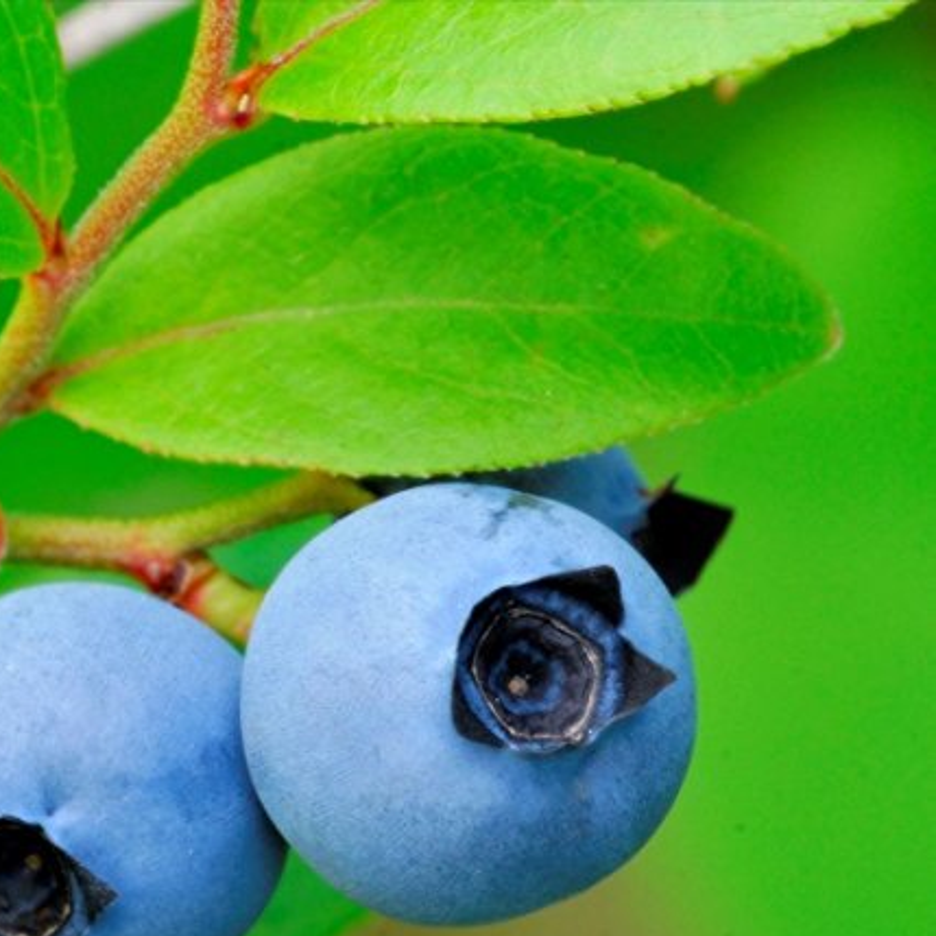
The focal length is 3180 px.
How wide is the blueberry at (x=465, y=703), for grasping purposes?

1.3 cm

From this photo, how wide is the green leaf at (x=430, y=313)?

1.1 cm

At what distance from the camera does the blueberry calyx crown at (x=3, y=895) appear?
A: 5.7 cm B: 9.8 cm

B

